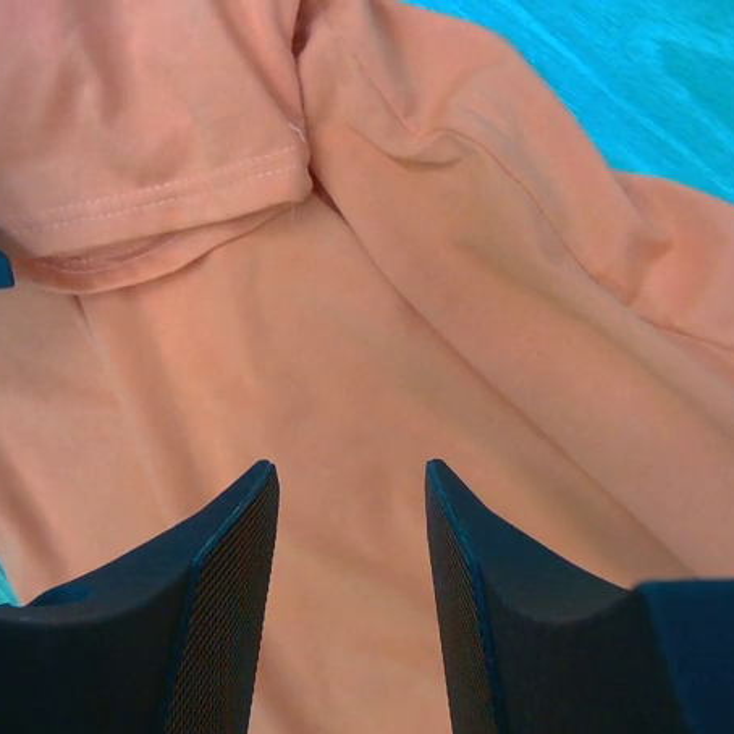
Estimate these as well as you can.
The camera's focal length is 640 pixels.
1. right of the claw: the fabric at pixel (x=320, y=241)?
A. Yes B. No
B.
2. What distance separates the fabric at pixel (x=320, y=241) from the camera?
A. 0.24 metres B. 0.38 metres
A.
